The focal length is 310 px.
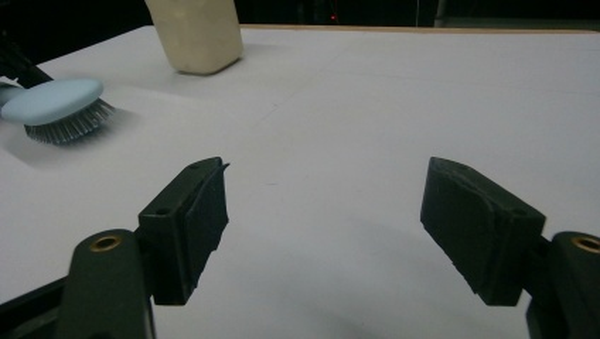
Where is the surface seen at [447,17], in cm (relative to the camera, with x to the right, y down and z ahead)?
(71.9, -73.7, 148.1)

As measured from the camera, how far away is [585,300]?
51 mm

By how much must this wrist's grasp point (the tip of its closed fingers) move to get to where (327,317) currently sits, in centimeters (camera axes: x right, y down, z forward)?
(0.3, 5.7, 1.9)

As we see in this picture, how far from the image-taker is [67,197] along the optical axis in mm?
220

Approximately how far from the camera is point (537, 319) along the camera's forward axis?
0.216ft

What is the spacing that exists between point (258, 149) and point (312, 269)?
0.379 feet

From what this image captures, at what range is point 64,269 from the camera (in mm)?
169

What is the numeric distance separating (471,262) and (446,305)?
0.06 metres

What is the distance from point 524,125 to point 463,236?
19.1cm

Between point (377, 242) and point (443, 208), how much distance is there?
0.245 ft

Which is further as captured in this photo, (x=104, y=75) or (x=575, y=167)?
(x=104, y=75)

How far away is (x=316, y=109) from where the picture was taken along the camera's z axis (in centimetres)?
27.8

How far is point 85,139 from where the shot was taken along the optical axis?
0.944 ft

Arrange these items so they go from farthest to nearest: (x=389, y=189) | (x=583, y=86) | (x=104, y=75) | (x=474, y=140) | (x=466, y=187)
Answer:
(x=104, y=75) → (x=583, y=86) → (x=474, y=140) → (x=389, y=189) → (x=466, y=187)

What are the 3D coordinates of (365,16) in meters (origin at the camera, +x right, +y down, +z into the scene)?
(0.370, -0.856, 1.709)

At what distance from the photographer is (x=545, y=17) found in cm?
137.1

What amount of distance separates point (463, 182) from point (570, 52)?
341 mm

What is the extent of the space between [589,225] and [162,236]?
193 mm

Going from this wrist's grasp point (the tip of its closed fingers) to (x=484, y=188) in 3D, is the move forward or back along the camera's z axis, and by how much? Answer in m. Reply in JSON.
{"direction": "back", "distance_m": 0.035}

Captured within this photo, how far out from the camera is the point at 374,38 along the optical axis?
0.42 metres

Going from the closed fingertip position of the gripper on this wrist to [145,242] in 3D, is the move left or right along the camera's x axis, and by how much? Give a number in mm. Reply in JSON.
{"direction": "left", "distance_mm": 43}

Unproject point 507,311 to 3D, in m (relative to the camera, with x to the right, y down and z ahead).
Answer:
(0.085, 0.058, 0.125)

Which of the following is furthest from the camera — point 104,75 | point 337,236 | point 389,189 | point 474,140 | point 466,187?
point 104,75

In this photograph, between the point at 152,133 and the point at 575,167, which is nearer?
the point at 575,167

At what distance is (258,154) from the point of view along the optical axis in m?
0.23

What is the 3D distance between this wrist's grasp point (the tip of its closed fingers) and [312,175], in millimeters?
93

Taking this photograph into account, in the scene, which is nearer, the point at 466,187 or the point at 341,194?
the point at 466,187
